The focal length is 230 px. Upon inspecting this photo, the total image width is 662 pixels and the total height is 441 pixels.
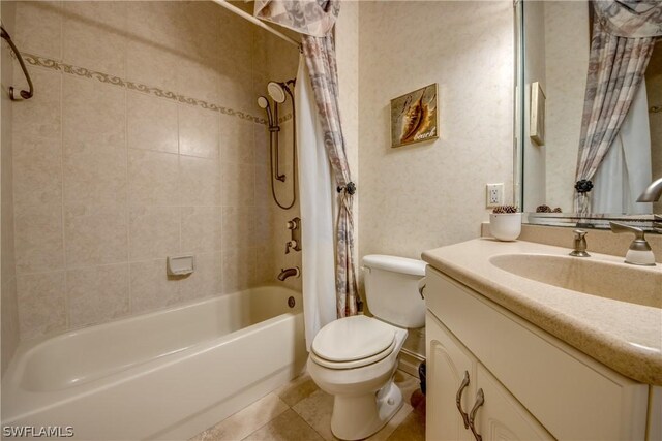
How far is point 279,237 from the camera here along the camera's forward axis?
6.15 ft

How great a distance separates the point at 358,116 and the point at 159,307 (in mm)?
1760

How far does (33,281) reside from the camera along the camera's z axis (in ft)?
3.59

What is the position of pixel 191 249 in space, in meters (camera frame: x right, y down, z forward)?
(-0.92, 0.19, 1.54)

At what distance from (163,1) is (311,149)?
1.34 meters

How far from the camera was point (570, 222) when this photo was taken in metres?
0.87

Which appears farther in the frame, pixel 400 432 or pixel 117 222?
pixel 117 222

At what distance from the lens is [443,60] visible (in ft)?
3.97

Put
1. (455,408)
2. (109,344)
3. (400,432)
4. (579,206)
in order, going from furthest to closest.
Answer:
(109,344), (400,432), (579,206), (455,408)

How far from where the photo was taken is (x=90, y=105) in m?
1.22

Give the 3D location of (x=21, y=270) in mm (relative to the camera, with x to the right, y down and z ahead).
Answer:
(-1425, 228, 1069)

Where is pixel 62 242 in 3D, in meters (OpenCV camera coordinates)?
(-1.34, 0.11, 1.16)

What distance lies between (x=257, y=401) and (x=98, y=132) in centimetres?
164

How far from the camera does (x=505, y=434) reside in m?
0.42

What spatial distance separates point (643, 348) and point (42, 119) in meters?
1.99

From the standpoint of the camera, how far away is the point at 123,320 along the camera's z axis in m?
1.27

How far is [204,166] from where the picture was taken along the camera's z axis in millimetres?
1575

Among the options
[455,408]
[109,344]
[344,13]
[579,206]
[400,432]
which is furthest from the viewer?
[344,13]

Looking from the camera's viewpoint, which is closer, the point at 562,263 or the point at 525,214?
the point at 562,263

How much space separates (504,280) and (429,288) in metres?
0.31

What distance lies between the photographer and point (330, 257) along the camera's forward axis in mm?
1363

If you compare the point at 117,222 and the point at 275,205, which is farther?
the point at 275,205

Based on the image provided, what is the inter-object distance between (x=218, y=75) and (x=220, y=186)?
78 centimetres
